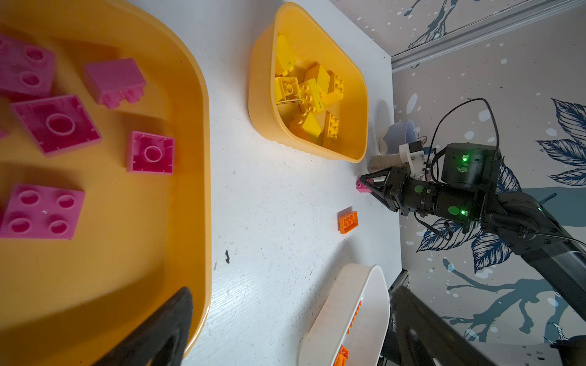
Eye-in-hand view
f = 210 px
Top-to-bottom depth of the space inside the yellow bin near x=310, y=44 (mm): 63
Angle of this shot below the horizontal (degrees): 44
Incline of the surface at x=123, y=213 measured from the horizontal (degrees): 2
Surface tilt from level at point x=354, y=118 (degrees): 84
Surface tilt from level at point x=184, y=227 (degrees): 84
